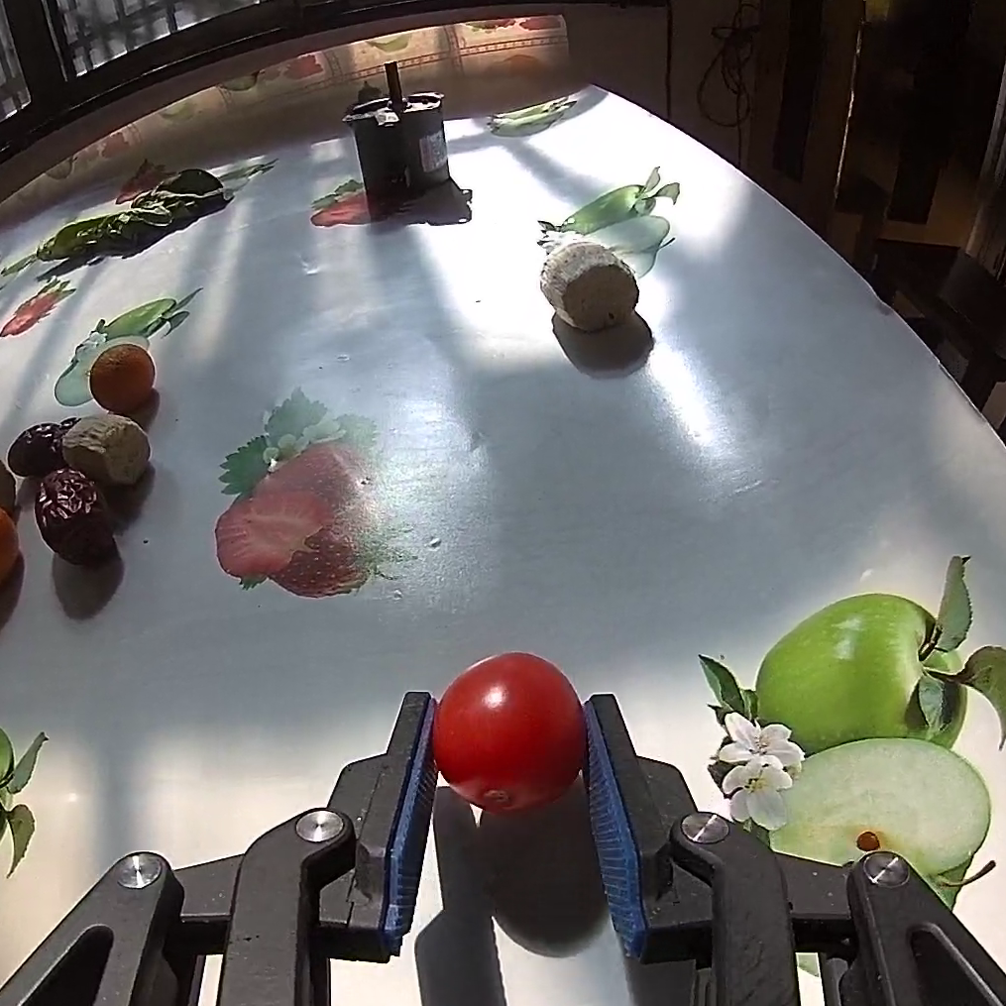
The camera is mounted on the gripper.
[request] distance from camera to the beige chunk at pixel (588, 285), in centimeters?
[reply] about 20.6 centimeters
[request] need width of the red cherry tomato
Answer in centimeters.
[reply] about 2.7 centimeters
[request] Report the depth value at the red cherry tomato. Answer in centimeters.
[reply] about 10.1 centimeters
